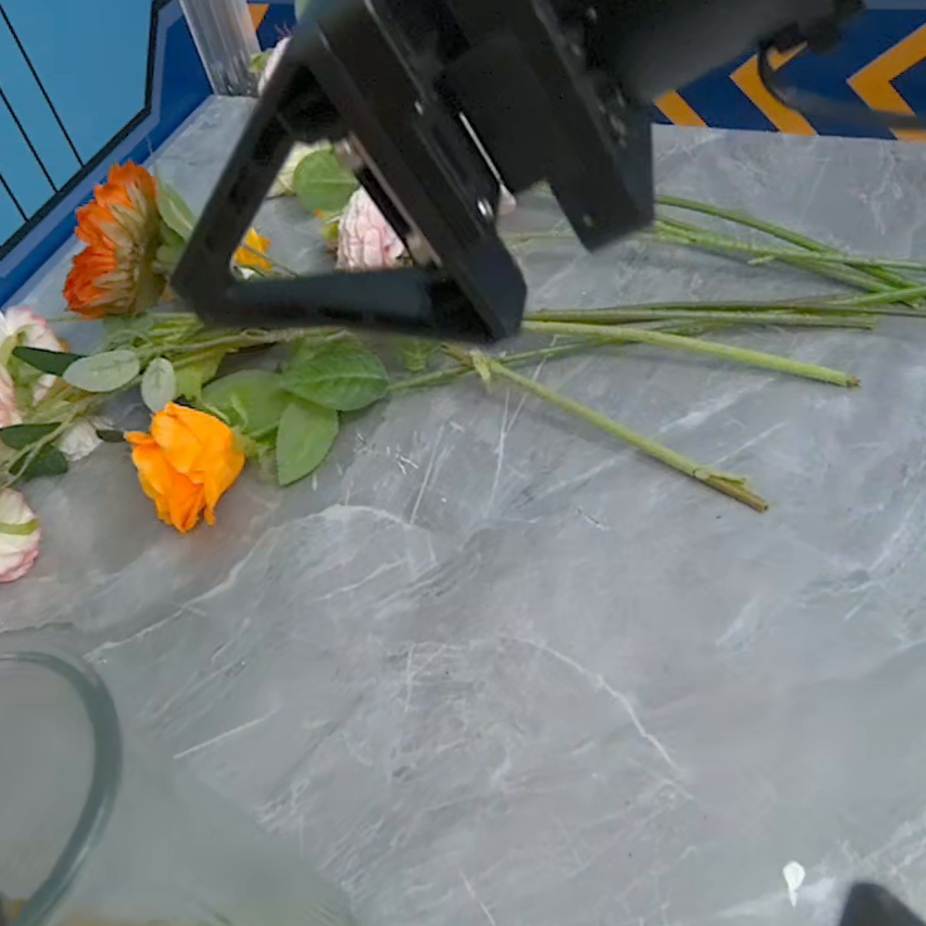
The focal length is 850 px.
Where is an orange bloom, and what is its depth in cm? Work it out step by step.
Location: (191, 459)
Edge pixels: (159, 411), (214, 507)
Apparent size = sqrt((214 - 159)^2 + (507 - 411)^2) = 111 px
Real size ≈ 5.5 cm
Depth = focal length * real size / apparent size = 850 * 5.5 / 111 = 42.1 cm
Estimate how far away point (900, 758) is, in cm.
33.1
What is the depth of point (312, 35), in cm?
13.2
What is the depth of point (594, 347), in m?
0.500
